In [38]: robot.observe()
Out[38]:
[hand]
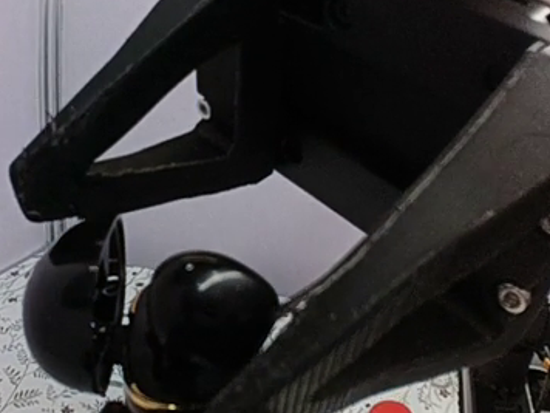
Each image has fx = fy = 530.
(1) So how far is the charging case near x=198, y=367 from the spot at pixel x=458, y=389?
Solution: 61.9 centimeters.
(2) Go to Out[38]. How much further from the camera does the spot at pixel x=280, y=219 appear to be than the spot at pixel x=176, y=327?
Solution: 76.7 centimeters.
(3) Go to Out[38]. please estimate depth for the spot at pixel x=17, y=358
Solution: 57.6 centimeters.
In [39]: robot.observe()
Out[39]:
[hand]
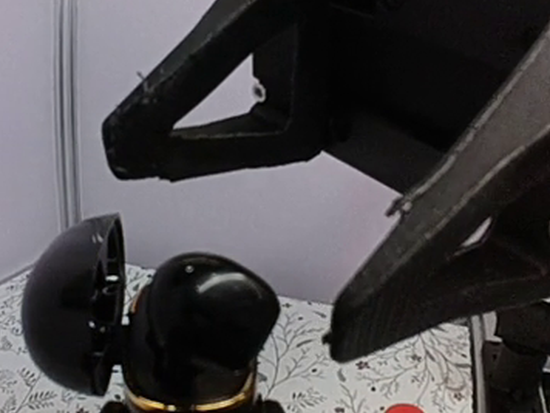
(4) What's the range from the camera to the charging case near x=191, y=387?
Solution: 7.0 centimeters.
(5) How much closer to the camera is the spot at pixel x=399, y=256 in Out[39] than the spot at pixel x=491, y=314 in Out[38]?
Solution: 2.5 centimeters.
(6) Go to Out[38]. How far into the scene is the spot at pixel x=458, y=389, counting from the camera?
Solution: 60.1 centimeters.
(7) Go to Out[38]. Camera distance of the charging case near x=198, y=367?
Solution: 6.6 centimeters.
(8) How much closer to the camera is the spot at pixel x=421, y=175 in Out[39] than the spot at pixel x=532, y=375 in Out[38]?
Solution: 44.6 centimeters.
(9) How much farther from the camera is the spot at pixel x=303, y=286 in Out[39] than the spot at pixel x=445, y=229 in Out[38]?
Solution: 79.1 centimeters.
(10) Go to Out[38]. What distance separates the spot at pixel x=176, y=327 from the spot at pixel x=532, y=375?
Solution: 65.0 centimeters.
